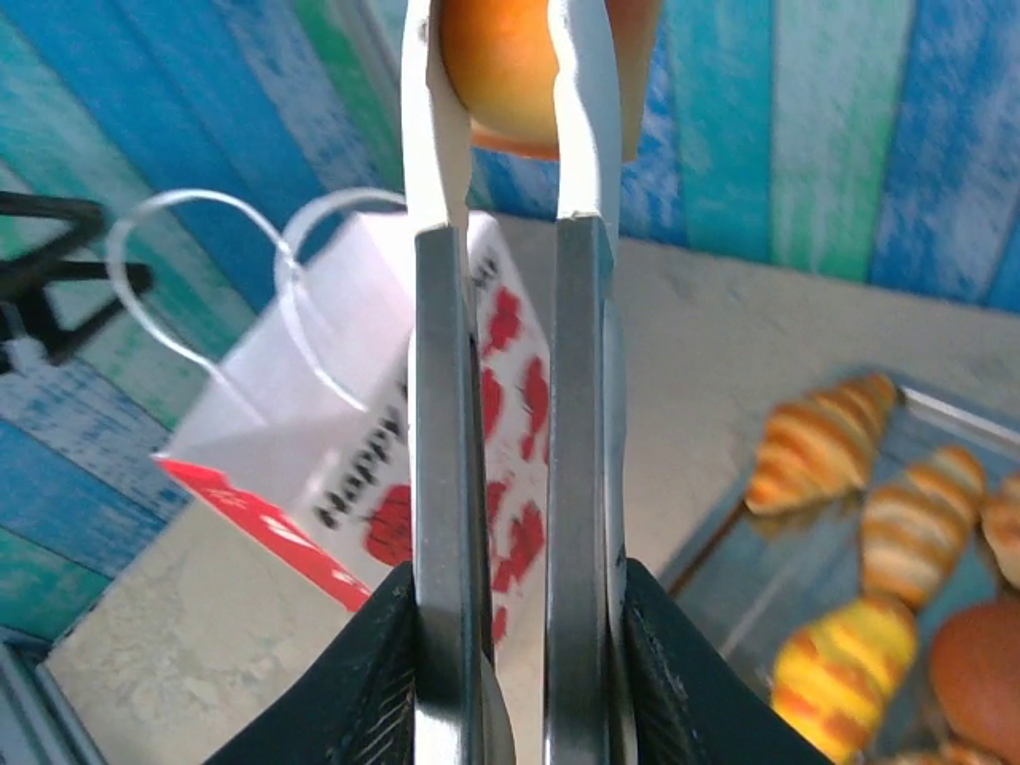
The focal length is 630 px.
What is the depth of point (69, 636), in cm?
62.0
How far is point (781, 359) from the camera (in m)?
0.562
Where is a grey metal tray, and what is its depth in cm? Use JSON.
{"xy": [756, 577], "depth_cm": 45.2}
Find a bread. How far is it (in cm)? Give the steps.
Location: (823, 437)
Opposite edges: (804, 398), (837, 496)
Apparent size = √((837 − 804)² + (496 − 398)²) = 103 px
True size ≈ 7.5 cm
Distance = focal length × true size ÷ apparent size = 630 × 7.5 ÷ 103 = 45.9 cm
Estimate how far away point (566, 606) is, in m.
0.078
